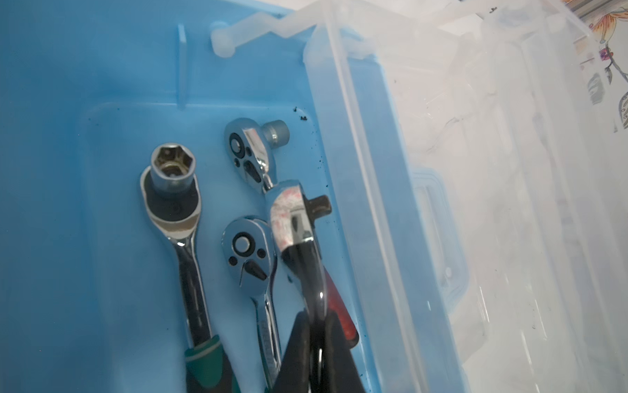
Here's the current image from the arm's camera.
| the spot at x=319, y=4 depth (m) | 0.087 |
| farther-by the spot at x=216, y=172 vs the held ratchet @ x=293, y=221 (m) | 0.061 |
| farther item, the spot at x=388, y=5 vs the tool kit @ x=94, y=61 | spot at x=388, y=5 |
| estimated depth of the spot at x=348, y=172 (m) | 0.089 |
